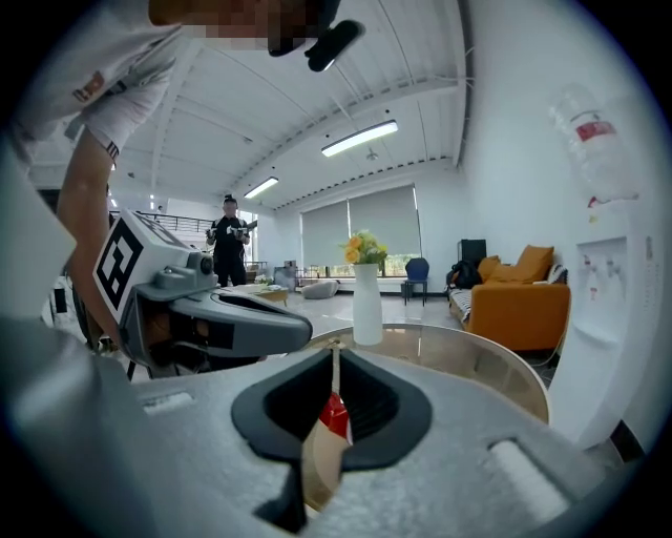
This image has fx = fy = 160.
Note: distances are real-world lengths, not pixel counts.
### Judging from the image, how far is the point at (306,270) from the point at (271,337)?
approx 16.4 ft

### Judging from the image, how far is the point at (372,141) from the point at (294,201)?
approx 10.5 ft

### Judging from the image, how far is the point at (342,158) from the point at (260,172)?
approx 5.7 ft

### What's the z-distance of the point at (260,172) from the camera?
Approximately 9.3 ft.

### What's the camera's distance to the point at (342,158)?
Roughly 9.5 ft from the viewpoint.

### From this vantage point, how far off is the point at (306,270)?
Looks like 16.4 ft.

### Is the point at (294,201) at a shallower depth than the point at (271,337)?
nope

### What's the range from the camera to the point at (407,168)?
About 10.3 ft.

